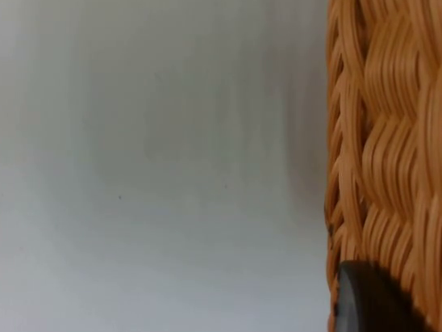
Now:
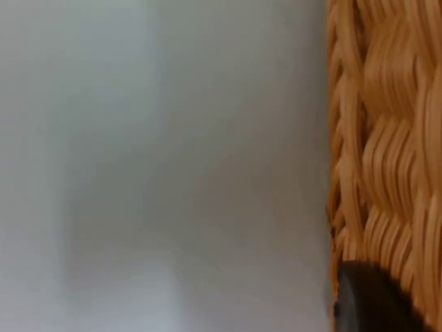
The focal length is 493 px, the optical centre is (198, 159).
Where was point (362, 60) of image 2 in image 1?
moved
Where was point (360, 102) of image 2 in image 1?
moved
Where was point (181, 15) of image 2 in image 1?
out of view
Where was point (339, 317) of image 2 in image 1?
on the gripper
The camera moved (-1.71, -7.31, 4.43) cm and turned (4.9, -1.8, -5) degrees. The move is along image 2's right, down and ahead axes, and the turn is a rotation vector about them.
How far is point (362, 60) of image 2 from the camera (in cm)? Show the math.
Same point in image 1: it moved, so can't triangulate
Depth by eye ≈ 12.2 cm
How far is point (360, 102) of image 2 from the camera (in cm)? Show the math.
Same point in image 1: it moved, so can't triangulate
Depth by eye ≈ 12.5 cm
